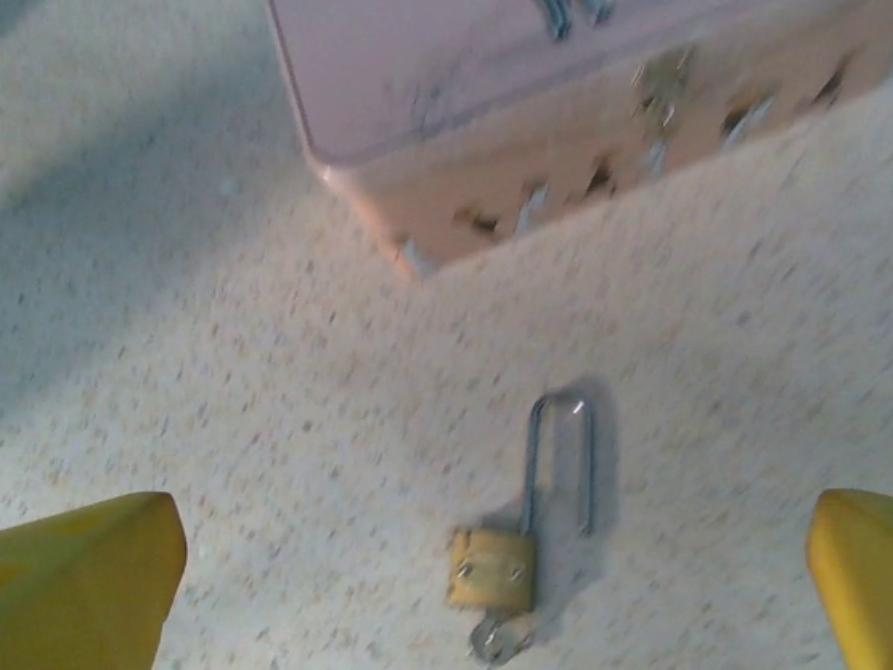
- Which way and how far, horizontally and vertically, to line the fingers up with the key seen at (500, 638)?
A. 0.4cm to the right, 13.2cm up B. 0.4cm to the right, 13.2cm down
- B. 0.4cm to the right, 13.2cm down
- Please report the distance between the fingertips and the thin shackle seen at (559, 453).
A. 30.5cm B. 15.1cm
- B. 15.1cm
- Identify whether the pink tin seen at (611, 92) is left or right of the gripper in the image.
A. right B. left
- A. right
- Is my end effector aligned on the padlock seen at (492, 567) inside 5cm?
A. No B. Yes
- A. No
- What's the approach-axis offset to the padlock seen at (492, 567) from the fingertips?
A. 5.8cm B. 3.9cm C. 8.5cm
- C. 8.5cm
